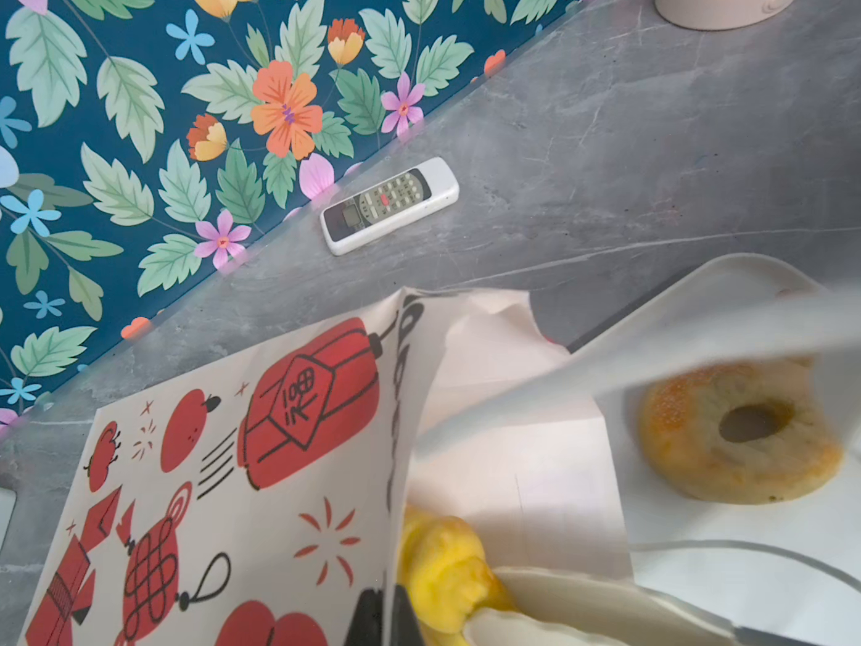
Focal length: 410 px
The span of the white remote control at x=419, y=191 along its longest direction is 13.2 cm.
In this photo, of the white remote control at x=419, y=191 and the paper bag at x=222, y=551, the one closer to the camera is the paper bag.
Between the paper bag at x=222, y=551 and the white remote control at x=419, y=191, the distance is 34.1 cm.
